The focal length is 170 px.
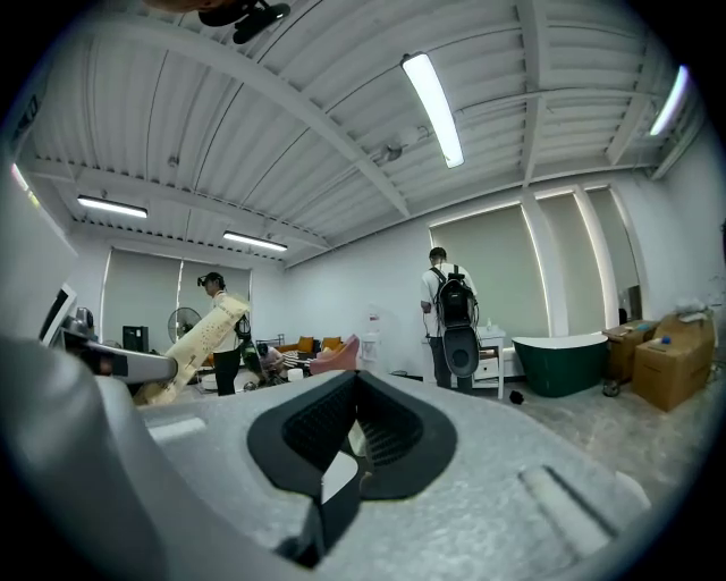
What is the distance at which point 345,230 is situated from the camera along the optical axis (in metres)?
3.453

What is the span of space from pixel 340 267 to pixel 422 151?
2628mm

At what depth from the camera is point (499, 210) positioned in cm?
216.1

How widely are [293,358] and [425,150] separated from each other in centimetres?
410.3

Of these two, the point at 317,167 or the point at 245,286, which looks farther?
the point at 245,286

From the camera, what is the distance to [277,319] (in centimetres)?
441.7

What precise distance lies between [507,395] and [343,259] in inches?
141.94

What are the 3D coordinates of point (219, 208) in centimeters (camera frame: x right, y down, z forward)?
(-202.0, -113.7, 193.4)

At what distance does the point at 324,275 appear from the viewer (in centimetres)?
394.1

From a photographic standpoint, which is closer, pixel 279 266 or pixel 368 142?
pixel 368 142

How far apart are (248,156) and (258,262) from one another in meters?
3.213

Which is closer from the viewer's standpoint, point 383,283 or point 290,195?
point 290,195

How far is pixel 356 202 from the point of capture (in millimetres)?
2560

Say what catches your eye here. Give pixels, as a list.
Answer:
- tube (199, 336)

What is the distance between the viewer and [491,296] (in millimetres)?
2178

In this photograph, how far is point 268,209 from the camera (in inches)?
94.82

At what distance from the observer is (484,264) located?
2.267 m

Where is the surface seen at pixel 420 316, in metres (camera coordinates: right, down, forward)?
(0.970, 0.464, 2.685)
